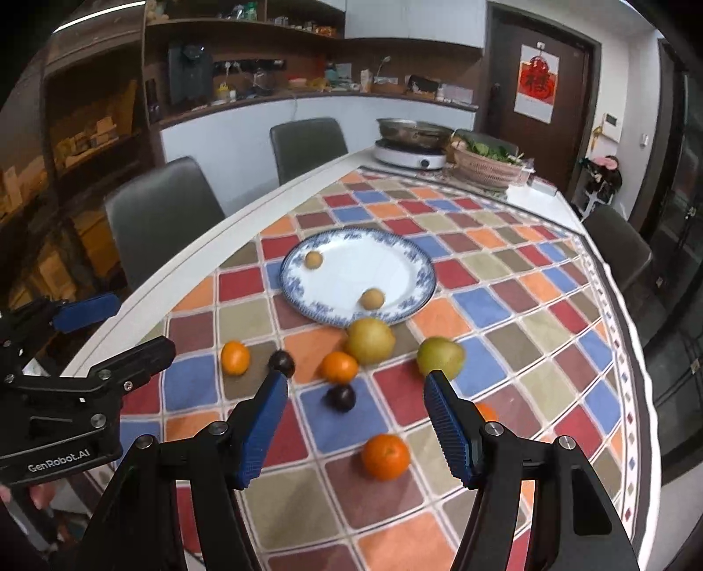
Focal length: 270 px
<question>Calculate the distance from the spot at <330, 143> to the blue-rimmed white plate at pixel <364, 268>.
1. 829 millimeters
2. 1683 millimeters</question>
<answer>1.</answer>
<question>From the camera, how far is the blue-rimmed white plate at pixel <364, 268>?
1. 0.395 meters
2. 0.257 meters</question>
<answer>1.</answer>
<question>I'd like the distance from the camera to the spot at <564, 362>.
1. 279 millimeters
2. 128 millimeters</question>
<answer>1.</answer>
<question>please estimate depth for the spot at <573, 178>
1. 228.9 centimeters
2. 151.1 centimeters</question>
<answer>2.</answer>
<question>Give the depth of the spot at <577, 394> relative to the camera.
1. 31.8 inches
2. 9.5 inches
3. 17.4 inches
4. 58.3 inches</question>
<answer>2.</answer>
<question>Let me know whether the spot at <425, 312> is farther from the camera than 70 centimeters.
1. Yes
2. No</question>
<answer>2.</answer>
